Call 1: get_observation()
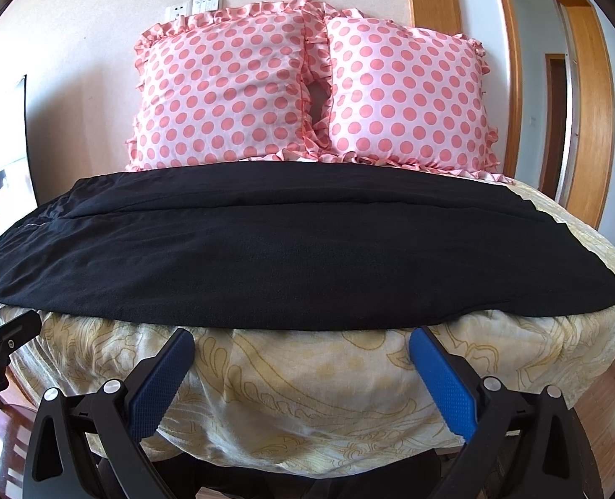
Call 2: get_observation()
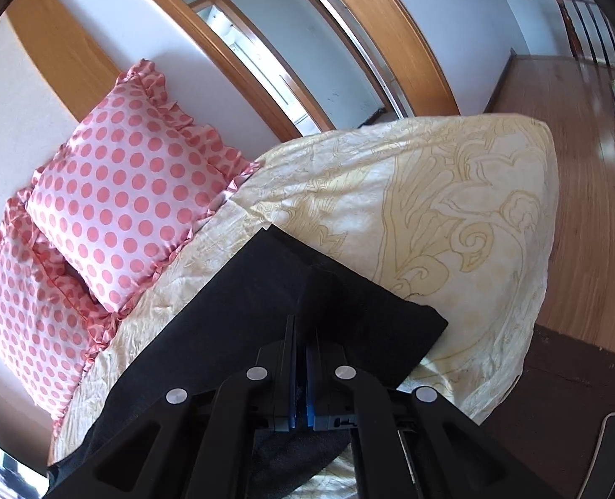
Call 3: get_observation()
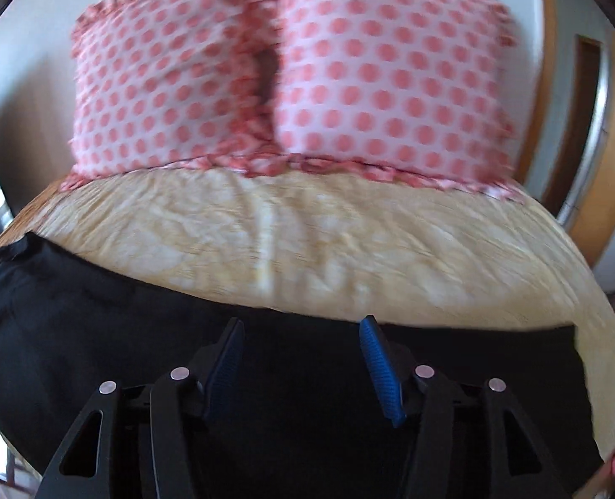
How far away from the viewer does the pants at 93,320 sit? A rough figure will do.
Approx. 0.15 meters

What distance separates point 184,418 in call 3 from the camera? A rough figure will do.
Approx. 0.05 meters

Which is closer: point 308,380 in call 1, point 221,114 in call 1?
Point 308,380 in call 1

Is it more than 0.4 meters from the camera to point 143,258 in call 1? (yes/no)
No

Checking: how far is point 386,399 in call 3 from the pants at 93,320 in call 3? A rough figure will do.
Approx. 0.22 meters

